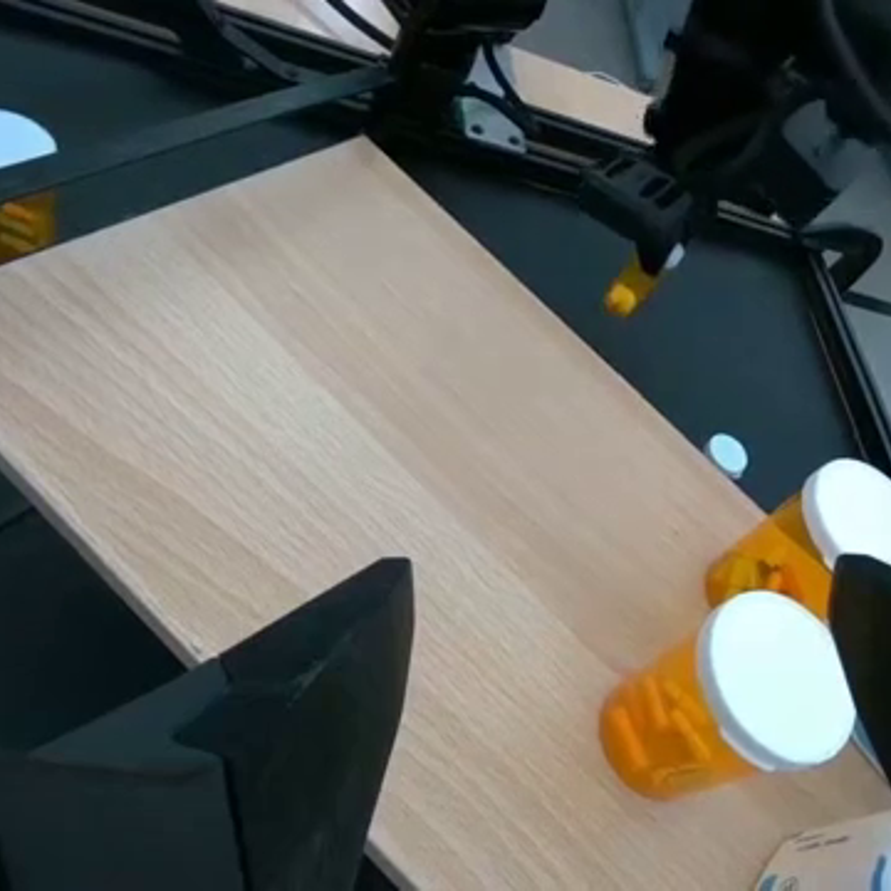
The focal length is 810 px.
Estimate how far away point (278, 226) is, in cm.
29.8
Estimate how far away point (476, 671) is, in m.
0.239
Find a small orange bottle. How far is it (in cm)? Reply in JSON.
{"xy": [733, 714], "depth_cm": 19.0}
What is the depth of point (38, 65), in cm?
47.7
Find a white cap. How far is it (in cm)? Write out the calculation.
Location: (773, 681)
Endpoints: (744, 595), (802, 769)
Span in the image = sqrt((802 - 744)^2 + (769 - 595)^2) = 183 px
Real span: about 4.4 cm
Distance = focal length * real span / span in the image = 810 * 4.4 / 183 = 19.5 cm
